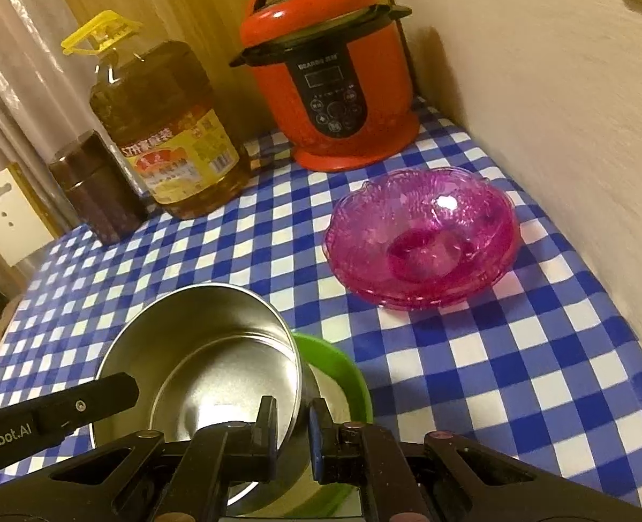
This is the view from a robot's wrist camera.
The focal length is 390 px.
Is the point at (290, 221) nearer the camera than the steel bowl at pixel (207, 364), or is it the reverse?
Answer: Pretty sure it's the steel bowl at pixel (207, 364).
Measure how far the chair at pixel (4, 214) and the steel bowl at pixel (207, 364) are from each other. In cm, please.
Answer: Somewhere around 165.4 centimeters.
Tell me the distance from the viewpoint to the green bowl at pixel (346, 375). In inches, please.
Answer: Roughly 9.5 inches from the viewpoint.
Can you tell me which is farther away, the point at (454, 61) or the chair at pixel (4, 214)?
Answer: That would be the chair at pixel (4, 214).
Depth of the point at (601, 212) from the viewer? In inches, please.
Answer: 11.4 inches from the camera.
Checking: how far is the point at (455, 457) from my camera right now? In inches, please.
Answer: Depth: 3.0 inches.
